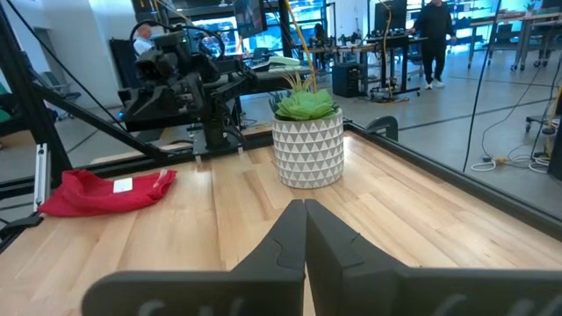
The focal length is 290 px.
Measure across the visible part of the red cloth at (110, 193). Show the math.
Real size ≈ 22.2 cm
Endpoints: (54, 193), (165, 193)
Size in the image = 165 - 54 = 111 px
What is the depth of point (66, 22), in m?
4.752
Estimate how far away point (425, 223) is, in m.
0.392
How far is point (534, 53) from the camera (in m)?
4.779
